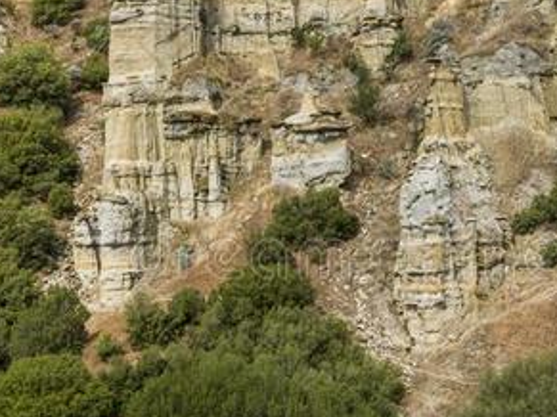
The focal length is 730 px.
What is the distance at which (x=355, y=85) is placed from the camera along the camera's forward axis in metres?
35.8

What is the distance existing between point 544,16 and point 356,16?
32.1 feet

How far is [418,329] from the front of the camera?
25711mm

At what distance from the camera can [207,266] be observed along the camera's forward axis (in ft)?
98.9

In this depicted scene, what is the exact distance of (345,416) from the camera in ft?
57.8

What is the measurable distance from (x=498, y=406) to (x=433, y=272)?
885cm

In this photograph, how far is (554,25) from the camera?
3301cm

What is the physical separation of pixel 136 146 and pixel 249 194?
5366 mm

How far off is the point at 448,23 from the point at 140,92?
624 inches

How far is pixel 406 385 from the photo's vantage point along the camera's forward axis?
2328 cm

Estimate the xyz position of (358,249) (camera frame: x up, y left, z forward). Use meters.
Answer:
(-1.63, -3.19, 28.54)

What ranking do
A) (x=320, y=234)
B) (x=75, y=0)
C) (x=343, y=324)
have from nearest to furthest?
(x=343, y=324), (x=320, y=234), (x=75, y=0)

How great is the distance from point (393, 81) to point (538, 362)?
791 inches

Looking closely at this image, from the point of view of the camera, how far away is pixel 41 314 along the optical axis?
26.1 meters

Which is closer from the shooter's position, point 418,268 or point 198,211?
point 418,268

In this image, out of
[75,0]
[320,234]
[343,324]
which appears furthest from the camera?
[75,0]

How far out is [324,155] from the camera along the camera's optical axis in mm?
30870

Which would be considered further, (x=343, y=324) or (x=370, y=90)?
(x=370, y=90)

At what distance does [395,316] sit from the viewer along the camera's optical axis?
26.4 m

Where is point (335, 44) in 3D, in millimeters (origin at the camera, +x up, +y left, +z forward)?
(8402, -3007, 37645)

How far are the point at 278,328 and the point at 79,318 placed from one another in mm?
8378

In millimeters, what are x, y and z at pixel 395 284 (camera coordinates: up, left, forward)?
(-2830, -4382, 26910)
